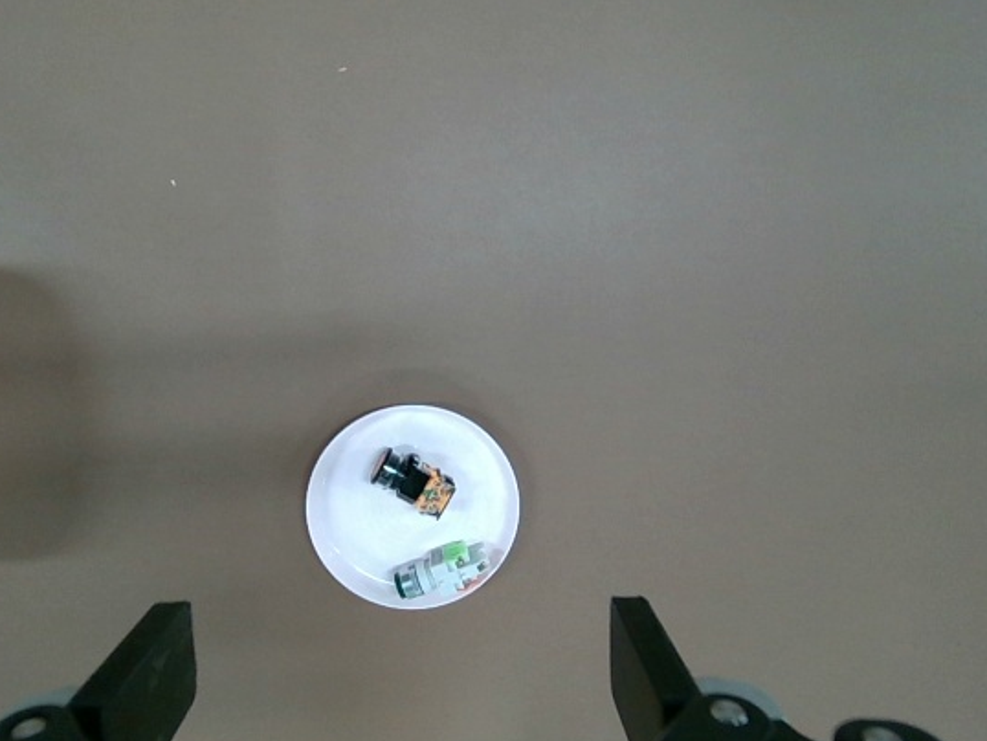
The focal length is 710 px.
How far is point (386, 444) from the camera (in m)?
0.62
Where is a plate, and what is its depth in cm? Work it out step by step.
Pixel: (364, 530)
Endpoints: (307, 507), (518, 507)
Size in the image = 518 - 307 = 211 px
Actual size ~ 18.5 cm
Distance from the camera = focal length * actual size / size in the image = 710 * 18.5 / 211 = 62.3 cm
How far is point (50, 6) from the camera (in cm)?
56.4
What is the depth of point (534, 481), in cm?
63.5
